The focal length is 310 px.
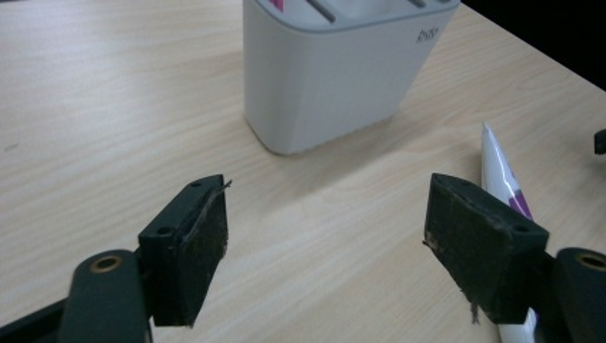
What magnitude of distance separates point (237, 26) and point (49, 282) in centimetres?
30.3

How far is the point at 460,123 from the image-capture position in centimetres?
32.3

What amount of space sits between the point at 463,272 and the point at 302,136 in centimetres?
17.6

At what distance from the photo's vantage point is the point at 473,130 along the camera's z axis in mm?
319

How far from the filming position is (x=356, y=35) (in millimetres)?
182

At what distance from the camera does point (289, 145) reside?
0.244 meters

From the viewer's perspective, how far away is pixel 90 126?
0.238 metres

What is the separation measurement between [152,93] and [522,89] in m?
0.427

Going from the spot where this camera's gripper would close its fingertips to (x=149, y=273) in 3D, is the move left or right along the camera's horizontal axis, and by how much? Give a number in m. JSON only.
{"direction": "left", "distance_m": 0.043}

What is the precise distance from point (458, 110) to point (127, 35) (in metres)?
0.355

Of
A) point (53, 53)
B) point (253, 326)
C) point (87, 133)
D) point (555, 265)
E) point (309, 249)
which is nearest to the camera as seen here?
point (555, 265)

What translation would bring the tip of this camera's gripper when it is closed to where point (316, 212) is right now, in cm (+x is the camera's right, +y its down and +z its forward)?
(0.0, 2.2, 11.6)

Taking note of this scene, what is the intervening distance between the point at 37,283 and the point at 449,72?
43.0 cm

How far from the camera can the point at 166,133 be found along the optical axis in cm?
24.8

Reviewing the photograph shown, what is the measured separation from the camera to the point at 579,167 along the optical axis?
0.315m

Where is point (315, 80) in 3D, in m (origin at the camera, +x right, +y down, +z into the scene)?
(0.008, -0.058, 0.198)

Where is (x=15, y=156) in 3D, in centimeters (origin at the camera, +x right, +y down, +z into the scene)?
(-19.9, -1.1, 21.3)

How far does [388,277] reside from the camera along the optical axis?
0.210 meters

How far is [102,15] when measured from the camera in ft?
1.070

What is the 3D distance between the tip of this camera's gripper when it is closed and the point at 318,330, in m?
0.111

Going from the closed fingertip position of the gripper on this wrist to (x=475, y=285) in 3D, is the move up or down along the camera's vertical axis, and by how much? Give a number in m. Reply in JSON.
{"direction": "down", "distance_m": 0.021}

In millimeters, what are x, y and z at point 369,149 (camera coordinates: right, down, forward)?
(59, -20, 277)

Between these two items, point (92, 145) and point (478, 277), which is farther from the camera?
point (92, 145)

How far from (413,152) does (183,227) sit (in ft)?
0.830

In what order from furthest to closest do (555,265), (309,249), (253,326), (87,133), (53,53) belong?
(53,53), (87,133), (309,249), (253,326), (555,265)

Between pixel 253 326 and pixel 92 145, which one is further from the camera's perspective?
pixel 92 145

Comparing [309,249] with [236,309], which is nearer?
[236,309]
